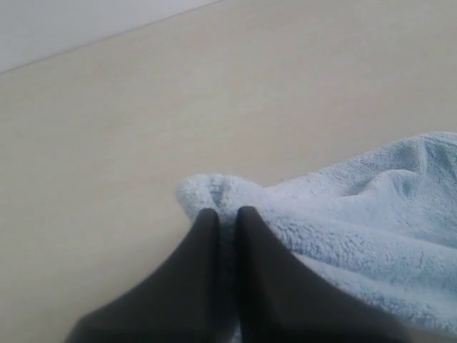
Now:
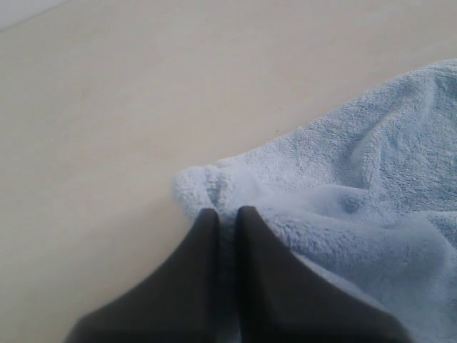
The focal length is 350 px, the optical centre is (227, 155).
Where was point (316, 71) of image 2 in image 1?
[320, 129]
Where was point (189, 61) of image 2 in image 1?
[206, 108]
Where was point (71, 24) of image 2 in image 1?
[101, 63]
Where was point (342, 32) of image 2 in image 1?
[345, 96]
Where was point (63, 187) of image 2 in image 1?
[82, 214]
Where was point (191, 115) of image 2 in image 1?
[205, 158]
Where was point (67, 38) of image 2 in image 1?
[96, 76]
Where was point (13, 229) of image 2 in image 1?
[32, 250]
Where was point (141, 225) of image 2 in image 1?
[151, 256]
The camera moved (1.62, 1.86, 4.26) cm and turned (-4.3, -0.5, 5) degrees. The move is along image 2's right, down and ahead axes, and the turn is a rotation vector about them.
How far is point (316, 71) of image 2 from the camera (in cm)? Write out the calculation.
Match in image 1: (320, 129)
Lens distortion: small
Without the rotation = (320, 129) rotated by (4.3, 0.5, -5) degrees = (320, 94)
Shift in y = 94 - 71 = 23 px
Pixels from centre = 94 - 155 = -61 px
Depth = (focal length * move down - pixels from centre * move ahead) / shift = (350 * 1.86 - (-61) * 4.26) / 23 = (651 - (-259.86)) / 23 = 910.86 / 23 = 39.6 cm
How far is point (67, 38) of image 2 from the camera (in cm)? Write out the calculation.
Match in image 1: (96, 76)
Lens distortion: small
Without the rotation = (96, 76) rotated by (4.3, 0.5, -5) degrees = (89, 60)
Shift in x = 89 - 67 = 22 px
Pixels from centre = 89 - 227 = -138 px
Depth = (focal length * move right - pixels from centre * move ahead) / shift = (350 * 1.62 - (-138) * 4.26) / 22 = (567 - (-587.88)) / 22 = 1154.88 / 22 = 52.5 cm
